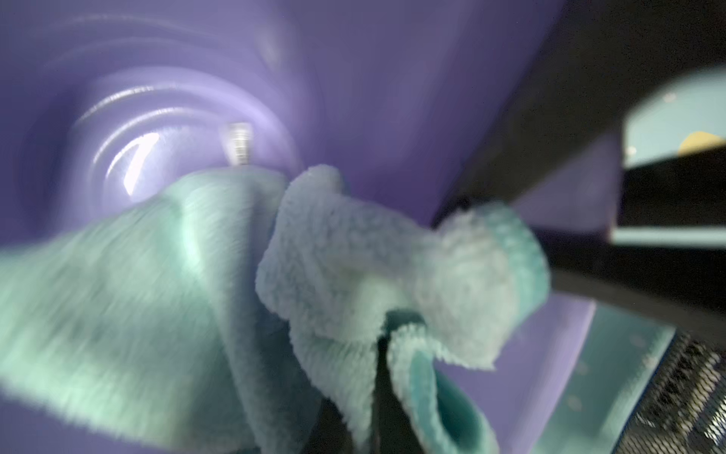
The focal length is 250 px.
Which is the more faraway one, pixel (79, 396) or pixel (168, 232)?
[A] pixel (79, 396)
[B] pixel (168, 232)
B
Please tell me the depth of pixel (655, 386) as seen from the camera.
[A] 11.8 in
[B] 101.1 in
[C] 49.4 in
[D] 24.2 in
A
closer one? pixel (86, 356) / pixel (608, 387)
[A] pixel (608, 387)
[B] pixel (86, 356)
B
